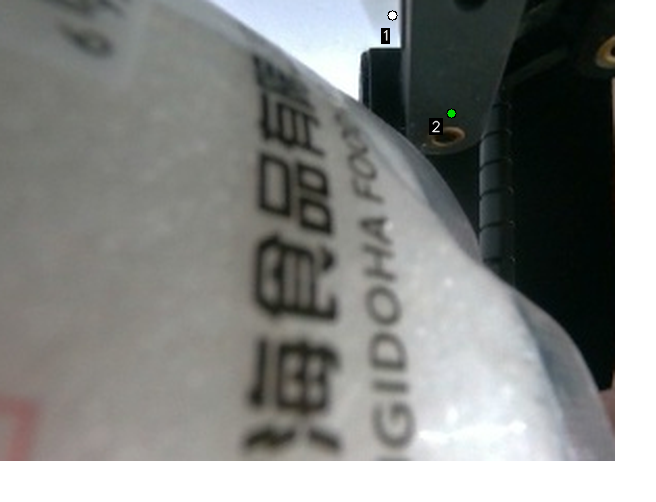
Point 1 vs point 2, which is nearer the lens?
point 2
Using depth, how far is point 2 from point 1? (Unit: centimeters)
23.8 centimetres
